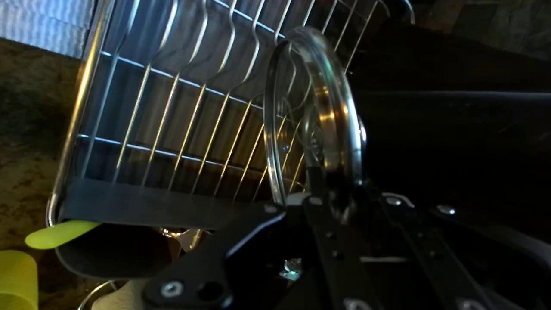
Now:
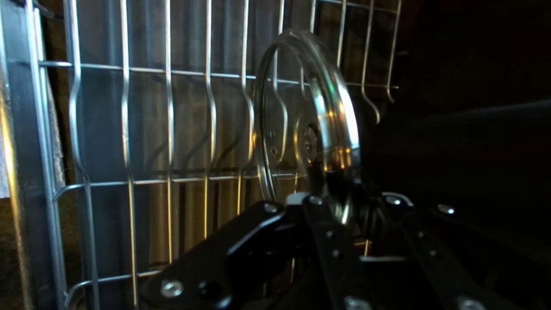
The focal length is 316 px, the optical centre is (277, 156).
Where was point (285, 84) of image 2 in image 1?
[279, 39]
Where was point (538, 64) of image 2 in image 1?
[435, 75]
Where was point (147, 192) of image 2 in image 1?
[153, 80]
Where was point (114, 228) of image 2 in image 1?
[119, 100]
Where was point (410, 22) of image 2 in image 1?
[372, 31]
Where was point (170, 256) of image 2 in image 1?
[155, 142]
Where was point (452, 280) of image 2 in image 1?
on the gripper
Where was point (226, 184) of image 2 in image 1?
[212, 99]
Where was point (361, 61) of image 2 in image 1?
[333, 45]
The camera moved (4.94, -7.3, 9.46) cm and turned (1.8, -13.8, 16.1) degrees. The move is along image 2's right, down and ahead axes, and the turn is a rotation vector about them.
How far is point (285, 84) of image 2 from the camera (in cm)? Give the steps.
Same point in image 1: (279, 39)
Lens distortion: small
With the camera's turn undone = (279, 39) rotated by (-1.8, 13.8, -16.1) degrees = (323, 41)
Shift in y = 41 - 84 = -43 px
Pixels from centre = 41 - 156 = -115 px
Depth = (focal length * move down - pixels from centre * move ahead) / shift = (316 * (-7.3) - (-115) * 9.46) / (-43) = (-2306.8 - (-1087.9)) / (-43) = -1218.9 / (-43) = 28.3 cm
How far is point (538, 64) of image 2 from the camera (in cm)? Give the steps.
Same point in image 1: (435, 75)
Lens distortion: small
With the camera's turn undone = (435, 75) rotated by (-1.8, 13.8, -16.1) degrees = (508, 15)
Shift in y = 15 - 64 = -49 px
Pixels from centre = 15 - 156 = -141 px
Depth = (focal length * move down - pixels from centre * move ahead) / shift = (316 * (-7.3) - (-141) * 9.46) / (-49) = (-2306.8 - (-1333.86)) / (-49) = -972.94 / (-49) = 19.9 cm
